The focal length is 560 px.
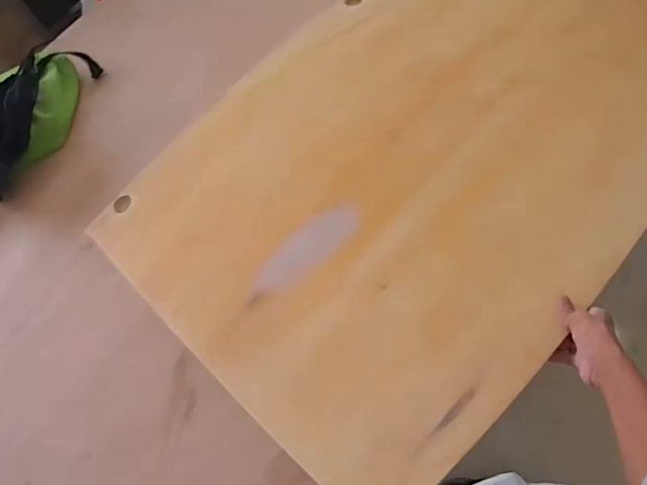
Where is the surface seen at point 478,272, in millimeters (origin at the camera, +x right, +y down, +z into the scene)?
(210, 37, 745)

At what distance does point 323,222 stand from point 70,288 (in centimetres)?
44.1

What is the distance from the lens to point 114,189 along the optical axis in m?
0.946

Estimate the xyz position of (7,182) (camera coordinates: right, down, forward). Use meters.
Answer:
(-0.611, -0.136, 0.975)

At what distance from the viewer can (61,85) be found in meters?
1.052

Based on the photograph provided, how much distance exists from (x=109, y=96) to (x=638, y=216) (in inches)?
39.21

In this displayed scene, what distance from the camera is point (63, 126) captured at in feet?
3.330

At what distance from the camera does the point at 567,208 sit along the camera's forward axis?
755mm

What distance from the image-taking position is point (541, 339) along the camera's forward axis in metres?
0.689

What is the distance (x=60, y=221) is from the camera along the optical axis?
3.108 feet

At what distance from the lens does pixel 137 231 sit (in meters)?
0.896

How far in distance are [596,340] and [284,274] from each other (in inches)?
17.14

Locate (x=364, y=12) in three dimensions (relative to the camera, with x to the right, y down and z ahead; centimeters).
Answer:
(7.9, -43.1, 98.6)

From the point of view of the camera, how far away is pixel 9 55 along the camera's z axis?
1500mm

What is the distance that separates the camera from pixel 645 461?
43.5 centimetres
